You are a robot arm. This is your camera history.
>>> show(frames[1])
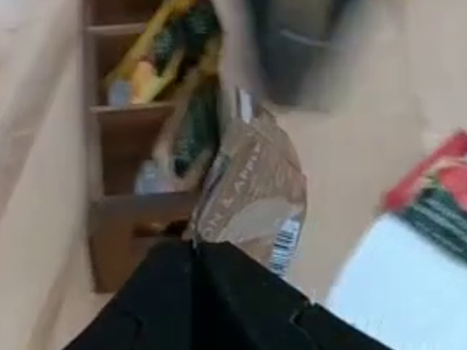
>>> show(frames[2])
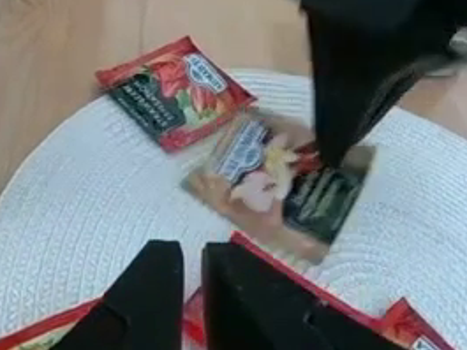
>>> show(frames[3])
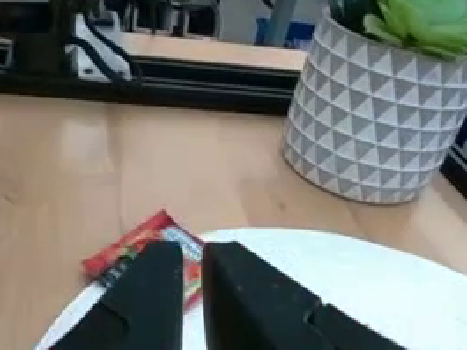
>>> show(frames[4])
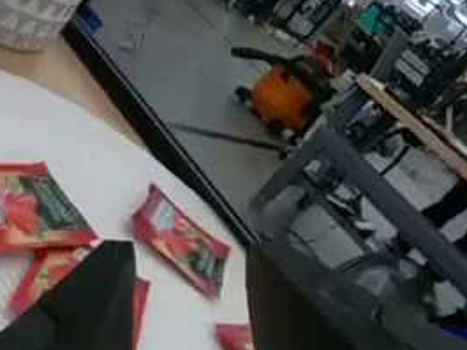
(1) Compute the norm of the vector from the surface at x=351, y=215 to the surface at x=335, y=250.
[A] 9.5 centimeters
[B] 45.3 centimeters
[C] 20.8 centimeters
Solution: [C]
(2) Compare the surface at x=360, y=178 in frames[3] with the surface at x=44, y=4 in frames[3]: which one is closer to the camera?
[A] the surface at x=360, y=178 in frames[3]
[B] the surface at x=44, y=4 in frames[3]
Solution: [B]
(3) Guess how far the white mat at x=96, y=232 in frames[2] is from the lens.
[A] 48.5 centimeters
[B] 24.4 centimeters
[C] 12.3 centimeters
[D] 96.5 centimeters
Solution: [B]
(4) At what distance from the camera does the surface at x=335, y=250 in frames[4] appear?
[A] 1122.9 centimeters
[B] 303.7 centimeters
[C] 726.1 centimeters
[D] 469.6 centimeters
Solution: [B]
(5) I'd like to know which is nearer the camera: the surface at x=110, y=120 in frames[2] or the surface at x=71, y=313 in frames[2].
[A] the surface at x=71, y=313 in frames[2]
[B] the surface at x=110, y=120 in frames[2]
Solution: [A]
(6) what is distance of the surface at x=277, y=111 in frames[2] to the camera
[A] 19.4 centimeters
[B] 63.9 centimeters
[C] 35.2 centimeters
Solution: [C]
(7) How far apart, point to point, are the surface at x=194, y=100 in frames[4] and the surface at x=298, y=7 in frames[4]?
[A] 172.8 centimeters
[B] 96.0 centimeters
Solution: [A]
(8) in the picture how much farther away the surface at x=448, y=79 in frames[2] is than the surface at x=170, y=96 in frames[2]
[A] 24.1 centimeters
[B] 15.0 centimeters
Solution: [B]
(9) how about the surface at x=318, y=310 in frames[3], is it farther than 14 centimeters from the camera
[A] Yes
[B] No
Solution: [B]
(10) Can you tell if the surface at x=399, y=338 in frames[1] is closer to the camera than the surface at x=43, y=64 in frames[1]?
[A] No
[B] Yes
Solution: [B]
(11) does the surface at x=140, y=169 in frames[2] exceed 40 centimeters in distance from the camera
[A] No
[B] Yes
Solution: [A]
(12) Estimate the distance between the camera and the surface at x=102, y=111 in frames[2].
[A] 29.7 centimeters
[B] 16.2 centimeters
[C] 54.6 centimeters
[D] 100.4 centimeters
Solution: [A]
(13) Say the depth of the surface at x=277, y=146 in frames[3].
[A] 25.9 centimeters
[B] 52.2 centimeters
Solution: [B]
